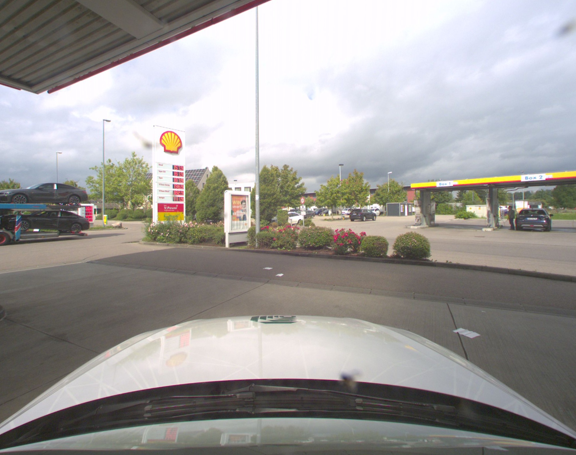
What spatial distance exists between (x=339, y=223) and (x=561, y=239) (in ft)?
62.5

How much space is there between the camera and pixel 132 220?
2022 inches

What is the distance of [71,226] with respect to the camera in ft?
56.1

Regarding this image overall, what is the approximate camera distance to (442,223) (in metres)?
29.5

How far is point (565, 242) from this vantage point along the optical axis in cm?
1400

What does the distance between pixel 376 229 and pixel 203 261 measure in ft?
54.1

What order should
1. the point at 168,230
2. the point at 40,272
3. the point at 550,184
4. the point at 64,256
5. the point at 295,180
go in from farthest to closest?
the point at 295,180, the point at 550,184, the point at 168,230, the point at 64,256, the point at 40,272

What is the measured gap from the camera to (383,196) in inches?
2014

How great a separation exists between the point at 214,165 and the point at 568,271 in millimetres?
31575

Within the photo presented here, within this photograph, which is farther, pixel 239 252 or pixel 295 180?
pixel 295 180

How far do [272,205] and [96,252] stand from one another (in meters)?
16.6

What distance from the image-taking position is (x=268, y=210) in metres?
26.6

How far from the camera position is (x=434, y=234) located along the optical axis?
1903 cm

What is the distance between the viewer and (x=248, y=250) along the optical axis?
11355 mm

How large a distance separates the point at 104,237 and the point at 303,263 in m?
17.6

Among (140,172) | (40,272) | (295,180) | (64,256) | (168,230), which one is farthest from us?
(140,172)

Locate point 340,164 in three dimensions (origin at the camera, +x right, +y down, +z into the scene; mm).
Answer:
(7709, -9318, 41685)

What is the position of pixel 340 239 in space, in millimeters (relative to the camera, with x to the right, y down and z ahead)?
(1750, 400, 9638)

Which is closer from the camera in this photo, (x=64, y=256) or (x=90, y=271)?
(x=90, y=271)

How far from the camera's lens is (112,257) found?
10396 millimetres

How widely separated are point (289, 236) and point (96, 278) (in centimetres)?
659

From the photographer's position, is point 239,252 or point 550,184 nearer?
point 239,252

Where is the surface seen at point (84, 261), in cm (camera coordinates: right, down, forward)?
(-739, 121, 967)
